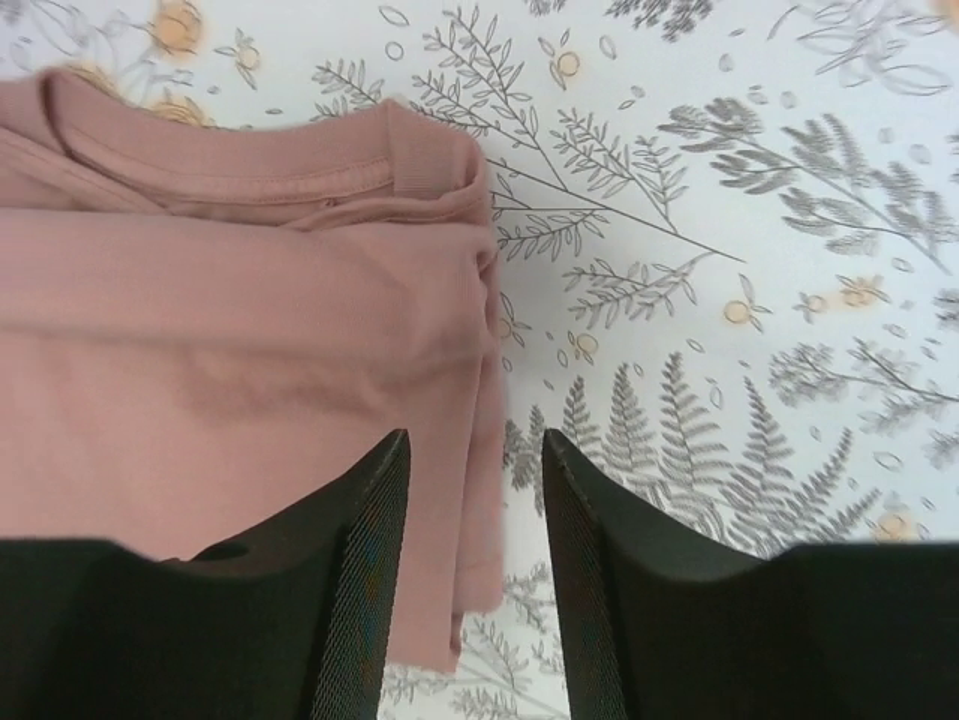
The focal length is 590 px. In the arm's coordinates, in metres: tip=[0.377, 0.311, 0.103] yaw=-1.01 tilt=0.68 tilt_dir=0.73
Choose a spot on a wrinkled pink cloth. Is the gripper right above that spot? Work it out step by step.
Wrinkled pink cloth: pixel (231, 306)
Where the gripper would land: (506, 371)
Gap right in the image ≈ -0.093 m
Gap up in the image ≈ 0.027 m
Image right, in the arm's axes = (cos(yaw), sin(yaw)) = (cos(-1.01), sin(-1.01)) = (0.532, -0.847)
Image up, in the arm's axes = (-sin(yaw), cos(yaw)) = (0.847, 0.532)
Move = gap right × image right + gap up × image up = -0.093 × (0.532, -0.847) + 0.027 × (0.847, 0.532) = (-0.027, 0.093) m
Target = tip + move = (0.377, 0.311) + (-0.027, 0.093) = (0.350, 0.404) m
Length of the move = √((-0.027)² + 0.093²) = 0.097 m
Lined up (within 0.02 m)? 0.097 ≥ 0.02, so no
